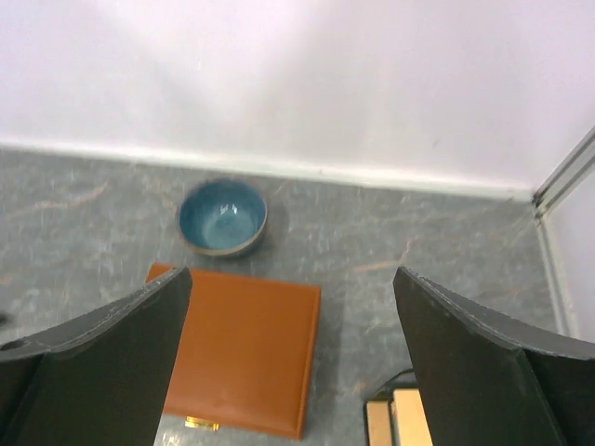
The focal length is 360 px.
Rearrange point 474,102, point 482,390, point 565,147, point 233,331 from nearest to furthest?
point 482,390
point 233,331
point 474,102
point 565,147

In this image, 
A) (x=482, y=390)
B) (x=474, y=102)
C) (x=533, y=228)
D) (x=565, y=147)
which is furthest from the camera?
(x=533, y=228)

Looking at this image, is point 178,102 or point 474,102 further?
point 178,102

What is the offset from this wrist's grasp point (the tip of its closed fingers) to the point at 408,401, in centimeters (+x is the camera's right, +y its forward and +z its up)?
(10.1, 16.7, -13.5)

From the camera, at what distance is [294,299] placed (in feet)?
1.49

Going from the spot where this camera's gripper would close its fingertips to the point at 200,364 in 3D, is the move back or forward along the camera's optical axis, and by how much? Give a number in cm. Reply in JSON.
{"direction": "forward", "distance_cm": 26.7}

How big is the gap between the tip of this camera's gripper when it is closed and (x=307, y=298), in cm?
31.6

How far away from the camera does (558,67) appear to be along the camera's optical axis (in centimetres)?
45.5

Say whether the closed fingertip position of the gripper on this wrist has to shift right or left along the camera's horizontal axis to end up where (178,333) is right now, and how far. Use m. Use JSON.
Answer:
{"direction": "left", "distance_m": 0.042}

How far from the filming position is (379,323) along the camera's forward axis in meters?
0.52

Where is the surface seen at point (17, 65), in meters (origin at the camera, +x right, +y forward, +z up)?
(-0.451, 0.583, 0.256)

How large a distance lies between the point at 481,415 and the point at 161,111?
2.117 ft

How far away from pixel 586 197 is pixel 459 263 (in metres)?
0.21

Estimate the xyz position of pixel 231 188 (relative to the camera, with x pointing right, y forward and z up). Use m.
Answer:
(-0.106, 0.595, 0.058)

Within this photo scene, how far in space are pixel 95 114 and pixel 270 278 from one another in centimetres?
43.5

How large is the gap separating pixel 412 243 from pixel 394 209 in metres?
0.07

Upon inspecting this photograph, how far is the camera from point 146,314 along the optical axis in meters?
0.10

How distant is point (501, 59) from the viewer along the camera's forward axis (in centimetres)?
45.7

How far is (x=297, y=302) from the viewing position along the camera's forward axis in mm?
454

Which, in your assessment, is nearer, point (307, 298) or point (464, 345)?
point (464, 345)

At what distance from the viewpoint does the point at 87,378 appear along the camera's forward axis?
7.6 centimetres

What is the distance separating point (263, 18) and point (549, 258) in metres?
0.55

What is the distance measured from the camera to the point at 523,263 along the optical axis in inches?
21.97

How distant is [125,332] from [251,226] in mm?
508

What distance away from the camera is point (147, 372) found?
10.6cm

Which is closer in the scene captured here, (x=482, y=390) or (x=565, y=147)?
(x=482, y=390)

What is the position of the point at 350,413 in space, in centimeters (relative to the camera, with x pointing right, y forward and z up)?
(7.0, 46.1, -24.2)
